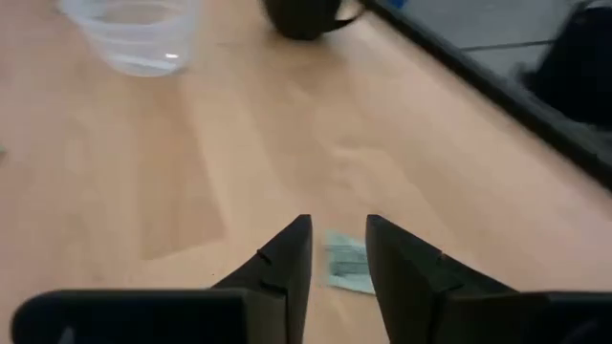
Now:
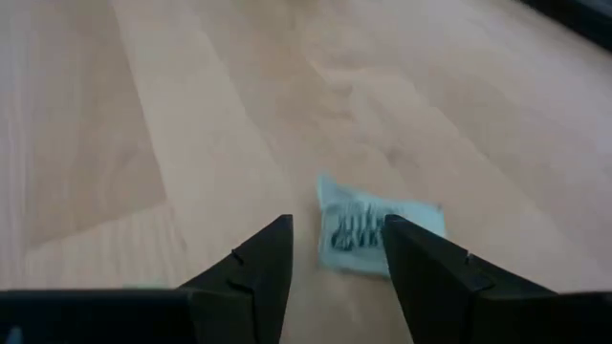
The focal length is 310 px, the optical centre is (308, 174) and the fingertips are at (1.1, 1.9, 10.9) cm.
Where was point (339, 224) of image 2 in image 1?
[339, 259]
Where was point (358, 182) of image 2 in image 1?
[352, 232]
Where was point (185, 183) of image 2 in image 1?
[238, 224]
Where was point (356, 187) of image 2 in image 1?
[350, 236]
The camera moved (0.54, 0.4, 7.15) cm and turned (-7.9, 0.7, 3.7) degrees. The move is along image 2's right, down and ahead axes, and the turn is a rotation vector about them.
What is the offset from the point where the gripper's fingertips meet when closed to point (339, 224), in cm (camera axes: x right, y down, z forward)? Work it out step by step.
Match in image 1: (339, 259)
Lens distortion: small
Without the rotation = (339, 259) rotated by (7.9, -0.7, -3.7) degrees = (338, 212)
Disparity in y = 212 - 224 = -12 px
Pixels from centre = 212 - 174 = 38 px
Depth = (focal length * move down - pixels from centre * move ahead) / disparity = (310 * 0.4 - 38 * 7.15) / (-12) = (124 - 271.7) / (-12) = -147.7 / (-12) = 12.3 cm
Right of the camera = (x - centre x) * depth / focal length = (339 - 308) * 12.3 / 310 = 1.2 cm
Down from the camera = (y - centre y) * depth / focal length = (224 - 174) * 12.3 / 310 = 2.0 cm
From the fingertips = (right, down, depth) - fingertips = (1.2, 2.0, 12.3) - (1.1, 1.9, 10.9) = (0.1, 0.1, 1.4) cm
Would the fingertips close on that exact spot? maybe
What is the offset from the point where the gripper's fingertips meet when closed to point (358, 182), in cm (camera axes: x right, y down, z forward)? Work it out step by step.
Match in image 1: (352, 232)
Lens distortion: small
Without the rotation = (352, 232) rotated by (7.9, -0.7, -3.7) degrees = (350, 186)
Disparity in x = 350 - 358 = -8 px, too small to triangulate
Depth ~ 14.1 cm
Right of the camera = (x - centre x) * depth / focal length = (358 - 308) * 14.1 / 310 = 2.3 cm
Down from the camera = (y - centre y) * depth / focal length = (182 - 174) * 14.1 / 310 = 0.4 cm
From the fingertips = (right, down, depth) - fingertips = (2.3, 0.4, 14.1) - (1.1, 1.9, 10.9) = (1.2, -1.5, 3.2) cm
Would the fingertips close on that exact spot? no
